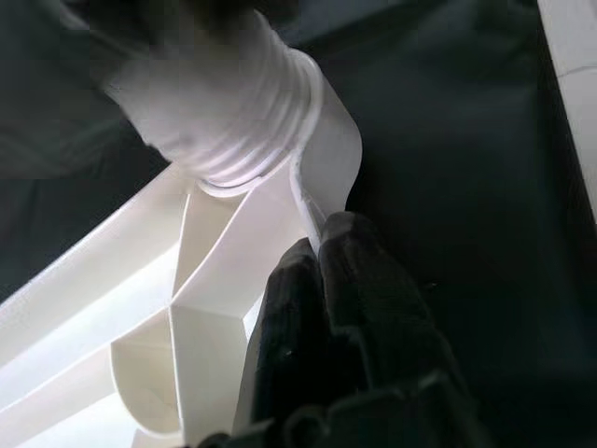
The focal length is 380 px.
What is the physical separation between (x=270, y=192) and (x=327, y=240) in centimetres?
3.9

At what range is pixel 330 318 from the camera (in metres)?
0.062

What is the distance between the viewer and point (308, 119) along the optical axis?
10.6 centimetres

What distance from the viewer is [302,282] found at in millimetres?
73

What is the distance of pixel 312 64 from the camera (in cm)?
11.1

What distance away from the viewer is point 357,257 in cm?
6.8

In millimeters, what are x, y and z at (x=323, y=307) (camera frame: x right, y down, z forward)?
(4, 15, 69)

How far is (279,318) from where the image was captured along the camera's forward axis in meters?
0.066

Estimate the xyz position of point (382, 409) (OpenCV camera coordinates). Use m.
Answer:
(0.011, 0.025, 0.051)

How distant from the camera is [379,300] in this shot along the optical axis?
61mm

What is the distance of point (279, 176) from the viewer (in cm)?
10.7

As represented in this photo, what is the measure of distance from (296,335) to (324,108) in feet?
0.226

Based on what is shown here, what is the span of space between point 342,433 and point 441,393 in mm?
15

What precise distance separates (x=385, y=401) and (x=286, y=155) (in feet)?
0.230

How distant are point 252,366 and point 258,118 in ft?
0.202

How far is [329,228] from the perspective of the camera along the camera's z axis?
0.260ft

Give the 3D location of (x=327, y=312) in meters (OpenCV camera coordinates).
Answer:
(0.004, 0.015, 0.065)
